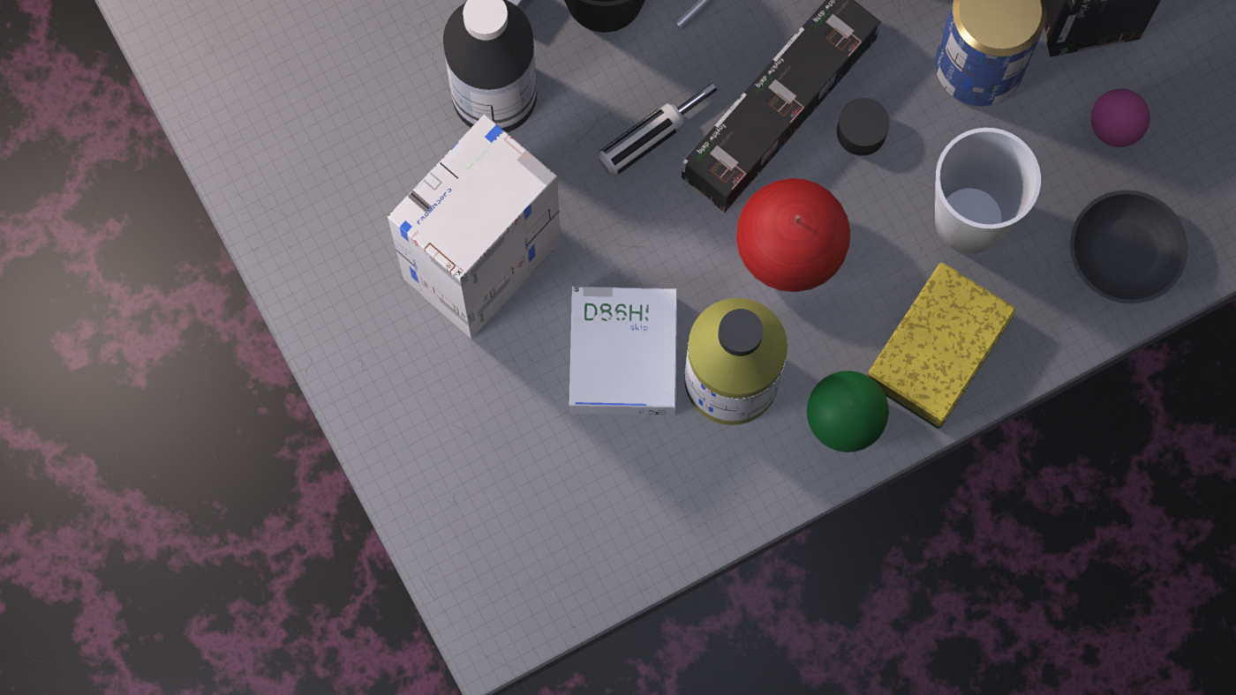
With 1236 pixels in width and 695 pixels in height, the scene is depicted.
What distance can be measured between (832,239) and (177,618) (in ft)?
3.47

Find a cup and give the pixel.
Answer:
(983, 188)

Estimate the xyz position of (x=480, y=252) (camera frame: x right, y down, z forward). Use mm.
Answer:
(-92, -64, 1982)

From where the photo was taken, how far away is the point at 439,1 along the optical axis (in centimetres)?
220.2

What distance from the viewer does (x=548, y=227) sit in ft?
6.86

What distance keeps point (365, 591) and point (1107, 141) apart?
1.04 meters

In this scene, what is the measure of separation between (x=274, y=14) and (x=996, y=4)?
53.5cm

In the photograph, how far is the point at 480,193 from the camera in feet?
6.53

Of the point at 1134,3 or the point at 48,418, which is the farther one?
the point at 48,418

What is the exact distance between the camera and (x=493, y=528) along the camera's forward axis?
6.926 ft

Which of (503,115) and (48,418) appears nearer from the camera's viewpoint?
(503,115)

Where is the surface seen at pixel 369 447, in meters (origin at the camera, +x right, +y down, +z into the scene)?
(-0.178, 0.072, 2.124)

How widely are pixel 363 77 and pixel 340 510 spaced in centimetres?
83.1

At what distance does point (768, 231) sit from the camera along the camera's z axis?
6.853ft

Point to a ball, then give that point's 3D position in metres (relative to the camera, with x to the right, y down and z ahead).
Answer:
[1120, 117], at (0.363, -0.166, 2.140)

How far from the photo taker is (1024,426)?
2954mm

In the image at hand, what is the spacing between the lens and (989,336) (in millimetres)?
2114

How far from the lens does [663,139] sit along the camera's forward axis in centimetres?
216.3
